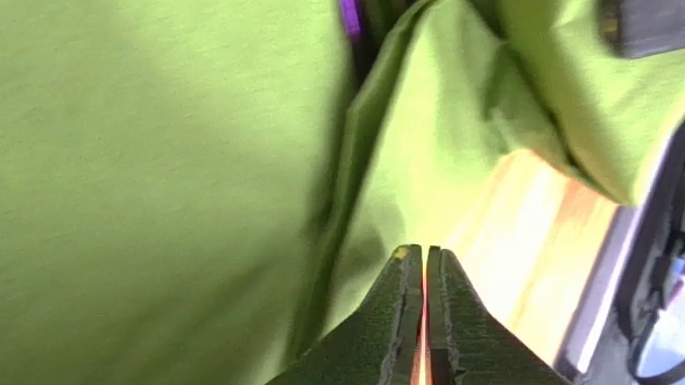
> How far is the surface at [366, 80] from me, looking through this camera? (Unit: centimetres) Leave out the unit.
14.4
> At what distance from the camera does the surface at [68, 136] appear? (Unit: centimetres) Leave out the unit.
9.7
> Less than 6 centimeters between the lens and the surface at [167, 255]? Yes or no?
No.
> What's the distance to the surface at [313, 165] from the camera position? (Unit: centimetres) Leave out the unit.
13.9
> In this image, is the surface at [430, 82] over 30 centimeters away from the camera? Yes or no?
No.
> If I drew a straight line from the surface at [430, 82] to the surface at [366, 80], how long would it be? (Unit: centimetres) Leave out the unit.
1.3
